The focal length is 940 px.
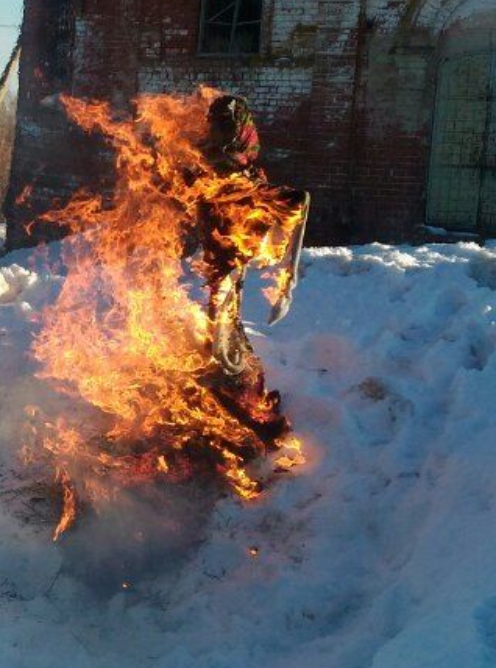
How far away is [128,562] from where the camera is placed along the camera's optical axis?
17.6 feet

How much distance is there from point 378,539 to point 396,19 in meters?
8.22

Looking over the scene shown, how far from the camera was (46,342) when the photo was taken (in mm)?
6555

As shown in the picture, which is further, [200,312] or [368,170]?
[368,170]

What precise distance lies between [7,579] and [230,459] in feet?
4.79

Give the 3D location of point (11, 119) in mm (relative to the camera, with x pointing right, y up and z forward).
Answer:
(-13532, 12276, 53181)

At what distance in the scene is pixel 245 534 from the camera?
5.42 metres

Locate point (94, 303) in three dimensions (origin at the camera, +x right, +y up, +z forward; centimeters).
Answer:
(-117, 23, 717)

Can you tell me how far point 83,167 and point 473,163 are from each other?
5.80 metres

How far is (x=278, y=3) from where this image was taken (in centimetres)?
1231

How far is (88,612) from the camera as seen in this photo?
508 cm

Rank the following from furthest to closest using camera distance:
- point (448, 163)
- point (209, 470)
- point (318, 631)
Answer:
point (448, 163) > point (209, 470) > point (318, 631)

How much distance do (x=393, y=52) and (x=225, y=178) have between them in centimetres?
724

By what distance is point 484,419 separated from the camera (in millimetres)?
5651

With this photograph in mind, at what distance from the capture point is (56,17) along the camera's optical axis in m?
15.1

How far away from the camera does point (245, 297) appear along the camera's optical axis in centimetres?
794

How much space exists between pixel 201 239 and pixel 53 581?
2.08 metres

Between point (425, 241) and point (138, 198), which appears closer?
point (138, 198)

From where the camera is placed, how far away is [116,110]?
13.5 meters

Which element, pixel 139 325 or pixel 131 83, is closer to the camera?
pixel 139 325

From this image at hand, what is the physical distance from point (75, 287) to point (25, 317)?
25.0 inches

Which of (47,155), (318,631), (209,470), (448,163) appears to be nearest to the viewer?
(318,631)

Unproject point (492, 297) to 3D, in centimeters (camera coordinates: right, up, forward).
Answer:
(181, 27, 699)
